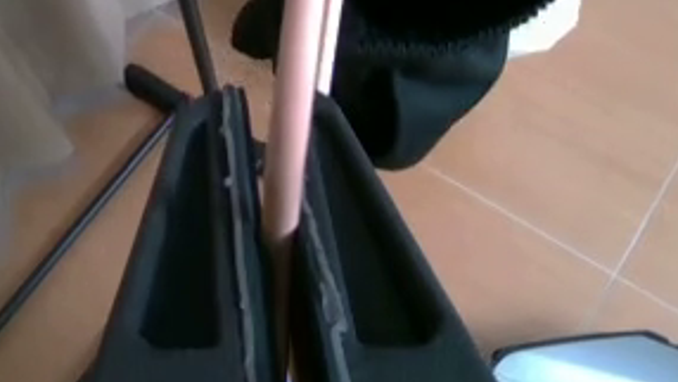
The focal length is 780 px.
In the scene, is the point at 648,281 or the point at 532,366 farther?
the point at 648,281

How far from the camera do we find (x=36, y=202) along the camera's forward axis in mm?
1181

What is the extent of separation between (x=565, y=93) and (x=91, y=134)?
29.65 inches

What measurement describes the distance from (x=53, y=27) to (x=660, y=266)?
89.5 centimetres

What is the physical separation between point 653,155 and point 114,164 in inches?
31.78

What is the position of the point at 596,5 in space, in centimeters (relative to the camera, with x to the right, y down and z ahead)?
(40.7, -30.2, 132.2)

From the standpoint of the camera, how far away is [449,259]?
114.5cm

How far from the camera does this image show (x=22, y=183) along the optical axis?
1.171 m

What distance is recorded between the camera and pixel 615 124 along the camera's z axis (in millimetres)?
1233

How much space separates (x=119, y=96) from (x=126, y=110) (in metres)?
0.030

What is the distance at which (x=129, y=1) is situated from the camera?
120.0 cm

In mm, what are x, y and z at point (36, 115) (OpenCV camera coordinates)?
(-430, -108, 1044)

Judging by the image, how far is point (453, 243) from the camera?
115.3 cm

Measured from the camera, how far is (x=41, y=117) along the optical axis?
105.9 centimetres

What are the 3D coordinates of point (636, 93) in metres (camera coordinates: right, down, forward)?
(0.440, -0.150, 1.253)

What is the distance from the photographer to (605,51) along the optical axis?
1.287m

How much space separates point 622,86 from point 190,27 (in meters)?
0.691

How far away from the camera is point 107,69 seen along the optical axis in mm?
1177

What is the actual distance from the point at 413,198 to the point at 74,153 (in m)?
0.543
